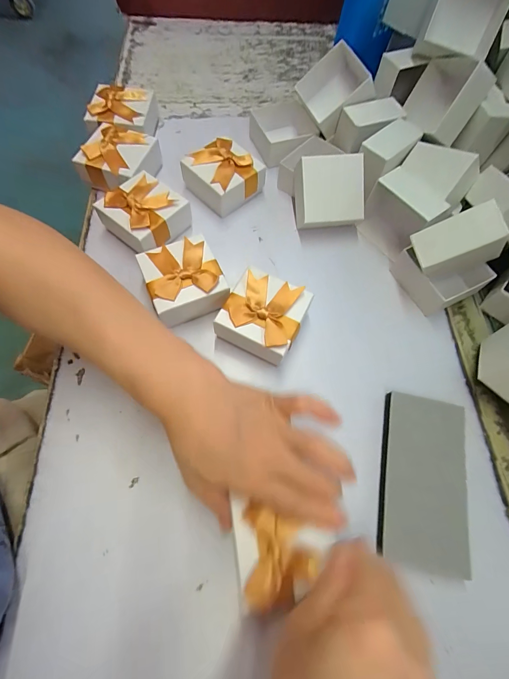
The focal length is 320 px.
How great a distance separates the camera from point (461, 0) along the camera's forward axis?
0.314m

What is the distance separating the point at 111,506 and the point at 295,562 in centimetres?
14.7

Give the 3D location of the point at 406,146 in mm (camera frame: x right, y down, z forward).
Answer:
(162, -206, 336)

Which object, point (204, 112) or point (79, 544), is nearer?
point (79, 544)

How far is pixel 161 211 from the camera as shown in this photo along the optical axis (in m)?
0.323

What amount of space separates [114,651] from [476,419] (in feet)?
1.119

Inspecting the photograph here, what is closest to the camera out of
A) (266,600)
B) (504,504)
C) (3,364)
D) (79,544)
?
(266,600)

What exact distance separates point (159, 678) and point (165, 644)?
0.060 feet

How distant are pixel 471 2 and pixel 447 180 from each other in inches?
7.16

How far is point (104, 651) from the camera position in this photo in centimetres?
21.7

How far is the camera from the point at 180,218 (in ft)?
1.118

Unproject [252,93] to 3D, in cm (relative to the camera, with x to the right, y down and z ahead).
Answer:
(-0.3, -36.2, 46.5)

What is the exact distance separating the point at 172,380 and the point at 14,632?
20.3 cm

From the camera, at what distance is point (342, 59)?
369mm

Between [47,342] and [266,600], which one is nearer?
[266,600]

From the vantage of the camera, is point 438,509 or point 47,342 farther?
point 47,342

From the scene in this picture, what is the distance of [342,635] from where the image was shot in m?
0.148

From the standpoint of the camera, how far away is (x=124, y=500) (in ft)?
0.825

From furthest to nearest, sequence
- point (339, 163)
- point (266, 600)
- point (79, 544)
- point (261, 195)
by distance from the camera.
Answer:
point (261, 195) > point (339, 163) > point (79, 544) > point (266, 600)

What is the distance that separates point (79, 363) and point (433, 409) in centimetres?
32.4

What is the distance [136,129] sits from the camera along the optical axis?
0.378 metres

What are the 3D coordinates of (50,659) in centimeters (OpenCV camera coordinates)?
(-13.7, 21.5, 21.2)

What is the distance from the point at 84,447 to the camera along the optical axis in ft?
0.868
